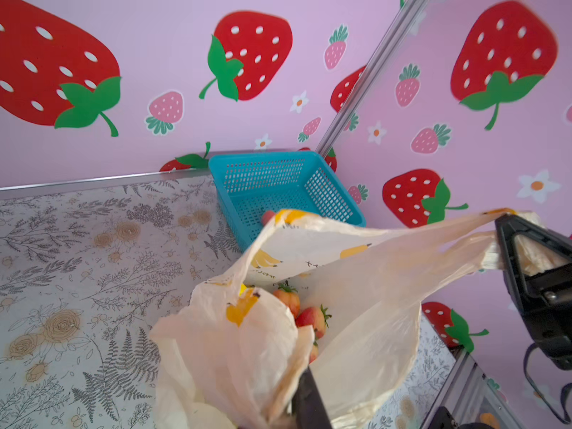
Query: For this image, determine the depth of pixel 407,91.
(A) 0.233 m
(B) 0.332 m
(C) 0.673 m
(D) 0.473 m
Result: C
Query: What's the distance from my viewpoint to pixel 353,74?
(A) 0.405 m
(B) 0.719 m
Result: B
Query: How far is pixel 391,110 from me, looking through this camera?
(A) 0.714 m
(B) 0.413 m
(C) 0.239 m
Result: A
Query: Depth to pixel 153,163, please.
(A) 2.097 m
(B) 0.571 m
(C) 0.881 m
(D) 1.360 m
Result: B
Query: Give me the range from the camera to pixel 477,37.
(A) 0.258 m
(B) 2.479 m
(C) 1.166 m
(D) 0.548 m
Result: D
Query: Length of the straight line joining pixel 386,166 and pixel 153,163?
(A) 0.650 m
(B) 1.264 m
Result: A
